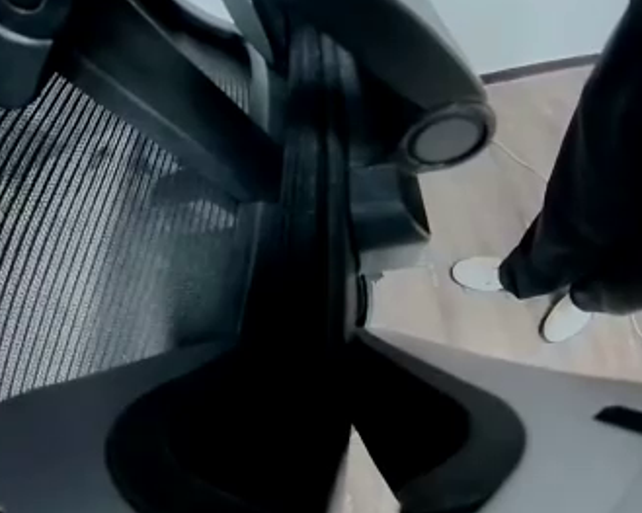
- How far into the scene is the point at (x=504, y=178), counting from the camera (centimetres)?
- roughly 105.6 centimetres
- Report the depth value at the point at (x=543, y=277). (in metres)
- roughly 0.703 metres
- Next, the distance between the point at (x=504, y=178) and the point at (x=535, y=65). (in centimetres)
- roughly 72.2 centimetres
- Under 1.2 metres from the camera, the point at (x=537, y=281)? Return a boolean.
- true
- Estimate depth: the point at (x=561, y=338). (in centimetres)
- roughly 83.2 centimetres
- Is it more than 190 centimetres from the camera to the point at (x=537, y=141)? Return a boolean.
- false
